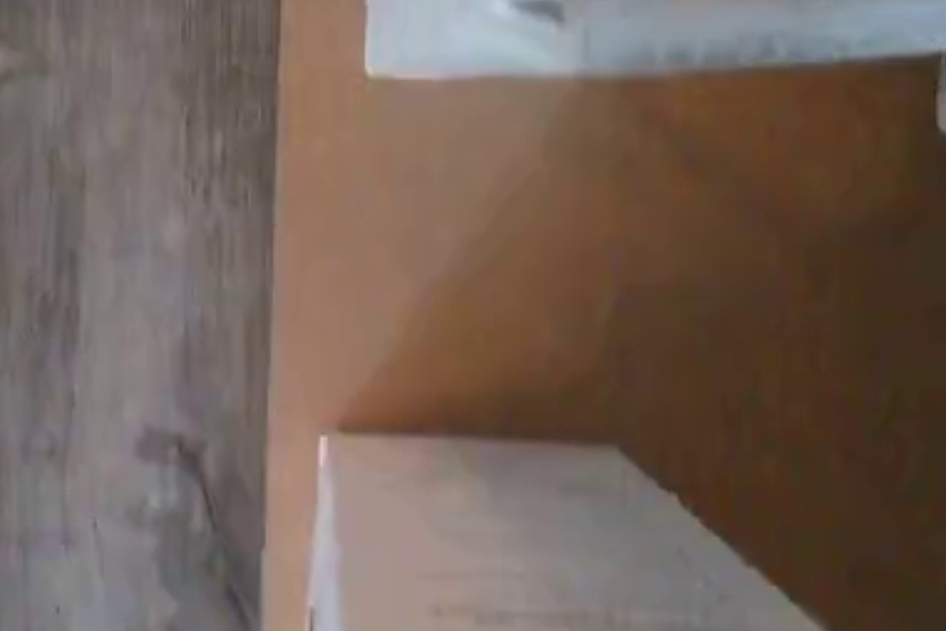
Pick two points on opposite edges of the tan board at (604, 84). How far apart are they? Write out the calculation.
Actual size ≈ 14.3 cm
Edges: (281, 84), (932, 84)
Size in pixels = 932 − 281 = 651 px
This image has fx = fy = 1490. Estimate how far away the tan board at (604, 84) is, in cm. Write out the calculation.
Depth = focal length × actual size ÷ size in pixels = 1490 × 14.3 ÷ 651 = 32.7 cm
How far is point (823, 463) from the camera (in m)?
0.330
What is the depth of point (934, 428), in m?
0.330
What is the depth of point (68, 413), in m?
0.399
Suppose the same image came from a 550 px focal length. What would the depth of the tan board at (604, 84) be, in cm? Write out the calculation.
Depth = focal length × actual size ÷ size in pixels = 550 × 14.3 ÷ 651 = 12.1 cm
